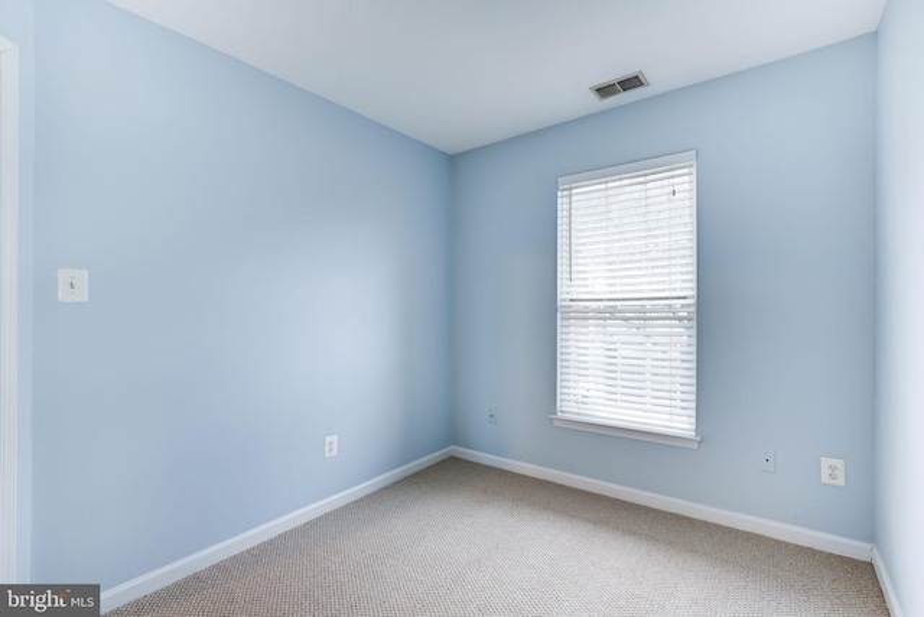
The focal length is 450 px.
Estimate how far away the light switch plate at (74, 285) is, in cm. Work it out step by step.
Opposite edges: (72, 268), (72, 302)
True size ≈ 12.9 cm
Apparent size = 302 - 268 = 34 px
Distance = focal length * true size / apparent size = 450 * 12.9 / 34 = 170.7 cm
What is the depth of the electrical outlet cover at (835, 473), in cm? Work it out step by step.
Opposite edges: (833, 458), (833, 486)
True size ≈ 13.2 cm
Apparent size = 486 - 458 = 28 px
Distance = focal length * true size / apparent size = 450 * 13.2 / 28 = 212.1 cm
